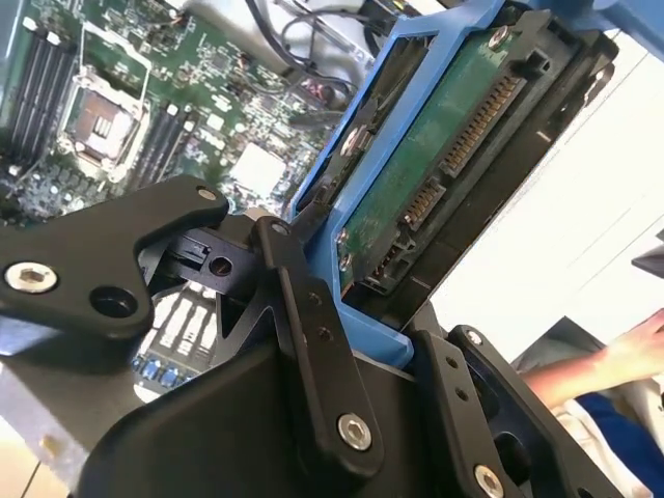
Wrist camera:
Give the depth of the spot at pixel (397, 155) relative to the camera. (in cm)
Around 12.3 centimetres.
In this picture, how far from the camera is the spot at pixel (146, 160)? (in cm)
Around 45.0 centimetres.
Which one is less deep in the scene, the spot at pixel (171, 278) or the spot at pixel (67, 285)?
The spot at pixel (67, 285).
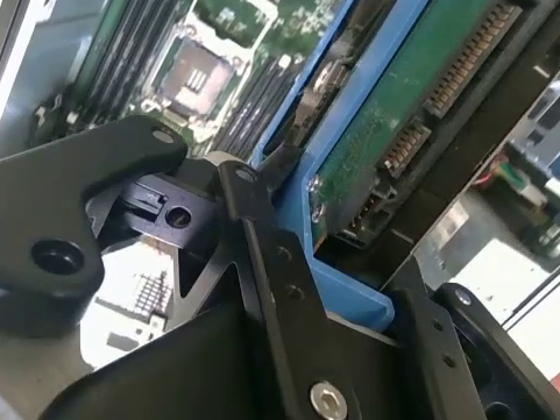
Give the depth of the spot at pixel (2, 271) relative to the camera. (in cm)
Around 6.4 centimetres.
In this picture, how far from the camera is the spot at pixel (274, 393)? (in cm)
Around 6.6 centimetres.
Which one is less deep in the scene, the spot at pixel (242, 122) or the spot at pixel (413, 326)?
The spot at pixel (413, 326).
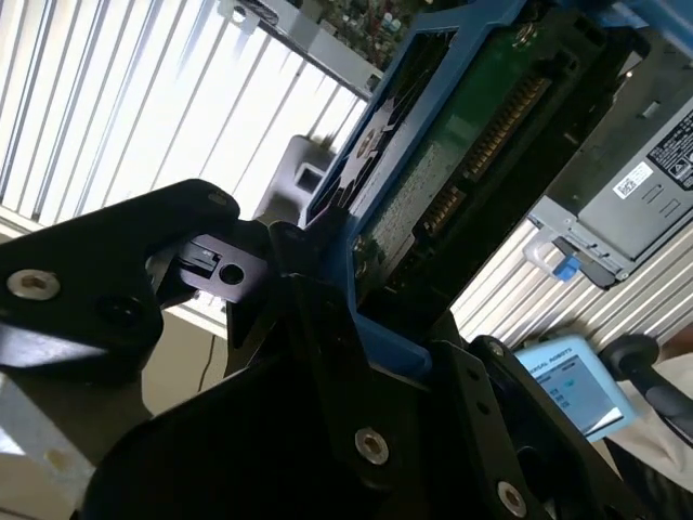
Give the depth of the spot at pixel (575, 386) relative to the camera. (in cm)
Around 58.2 centimetres.
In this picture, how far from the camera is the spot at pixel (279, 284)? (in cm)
Around 9.9 centimetres.
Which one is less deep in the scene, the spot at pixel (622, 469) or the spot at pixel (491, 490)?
The spot at pixel (491, 490).
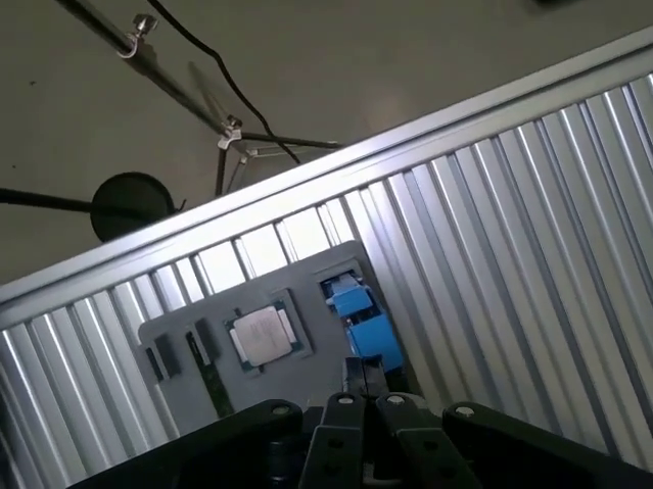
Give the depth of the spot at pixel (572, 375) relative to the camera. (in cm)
Around 34.5 centimetres.
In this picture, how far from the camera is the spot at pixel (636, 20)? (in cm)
Around 115.3 centimetres.
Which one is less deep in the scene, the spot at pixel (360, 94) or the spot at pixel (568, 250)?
The spot at pixel (568, 250).
